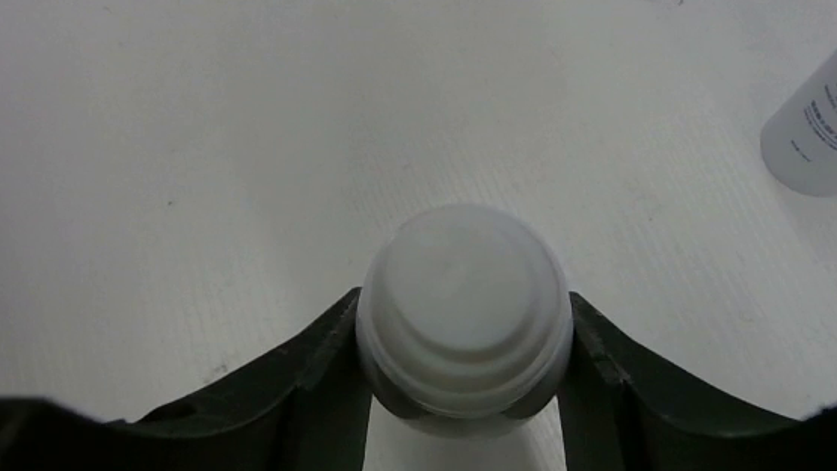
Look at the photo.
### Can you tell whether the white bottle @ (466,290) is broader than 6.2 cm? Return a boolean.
False

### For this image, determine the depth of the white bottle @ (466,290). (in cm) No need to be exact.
10 cm

